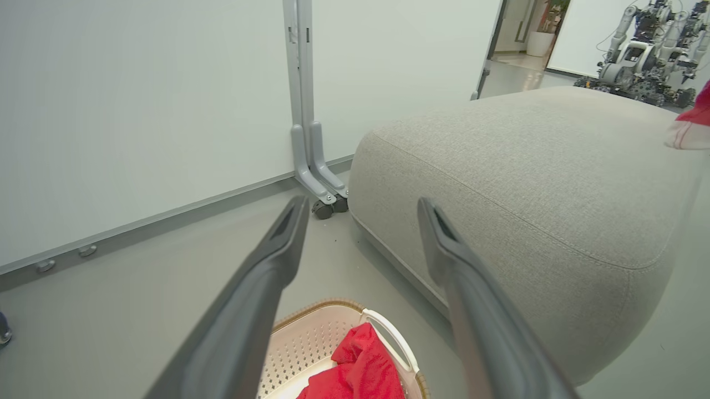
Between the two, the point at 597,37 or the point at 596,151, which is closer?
the point at 596,151

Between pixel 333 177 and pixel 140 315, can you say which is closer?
pixel 140 315

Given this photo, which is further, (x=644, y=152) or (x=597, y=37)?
(x=597, y=37)

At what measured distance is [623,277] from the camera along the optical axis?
0.307 m

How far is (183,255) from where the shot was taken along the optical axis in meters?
0.695

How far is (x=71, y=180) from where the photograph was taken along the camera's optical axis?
21.76 inches

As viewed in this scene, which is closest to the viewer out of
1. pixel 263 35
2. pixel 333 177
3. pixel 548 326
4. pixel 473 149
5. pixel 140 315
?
pixel 548 326

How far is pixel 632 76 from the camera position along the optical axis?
1968 millimetres

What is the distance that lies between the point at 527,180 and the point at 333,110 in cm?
64.7

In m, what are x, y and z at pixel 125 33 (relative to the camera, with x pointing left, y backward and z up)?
(0.453, -0.506, 0.304)

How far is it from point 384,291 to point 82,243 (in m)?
0.733

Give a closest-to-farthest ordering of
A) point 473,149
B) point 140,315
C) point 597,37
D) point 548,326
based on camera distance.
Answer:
point 548,326, point 473,149, point 140,315, point 597,37

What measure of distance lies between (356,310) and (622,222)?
1.281 ft

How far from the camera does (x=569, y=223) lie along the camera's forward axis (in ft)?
1.147

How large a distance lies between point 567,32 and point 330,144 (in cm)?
383.3

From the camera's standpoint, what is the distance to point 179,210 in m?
0.736

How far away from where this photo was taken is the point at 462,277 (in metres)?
0.072

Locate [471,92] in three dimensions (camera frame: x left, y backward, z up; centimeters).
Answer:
(-58.5, -137.3, 49.2)

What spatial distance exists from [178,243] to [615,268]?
2.955 ft

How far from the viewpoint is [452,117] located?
1.978 feet

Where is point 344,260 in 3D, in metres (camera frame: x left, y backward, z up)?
(0.032, -0.714, -0.190)

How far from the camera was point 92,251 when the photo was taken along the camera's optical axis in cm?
67.4

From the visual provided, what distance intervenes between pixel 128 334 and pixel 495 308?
723mm
